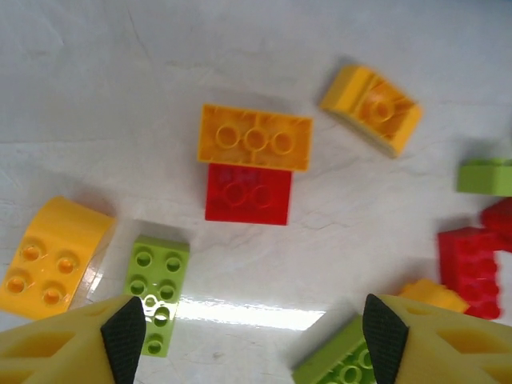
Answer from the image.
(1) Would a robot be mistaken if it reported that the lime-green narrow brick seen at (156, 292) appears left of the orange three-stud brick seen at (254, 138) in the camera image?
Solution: no
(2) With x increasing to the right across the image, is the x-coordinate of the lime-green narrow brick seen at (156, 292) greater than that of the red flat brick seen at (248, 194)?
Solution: no
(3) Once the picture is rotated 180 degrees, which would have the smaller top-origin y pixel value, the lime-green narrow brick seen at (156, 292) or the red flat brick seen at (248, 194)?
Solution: the lime-green narrow brick
